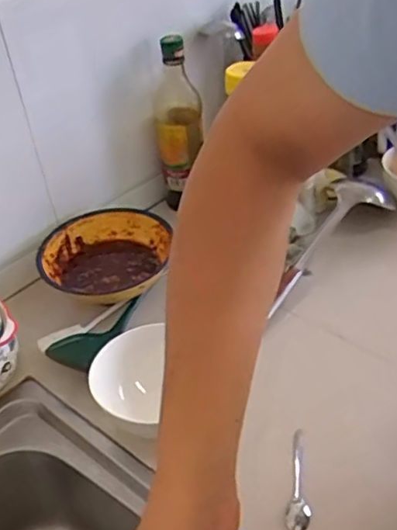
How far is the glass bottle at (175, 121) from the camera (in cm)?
88.0
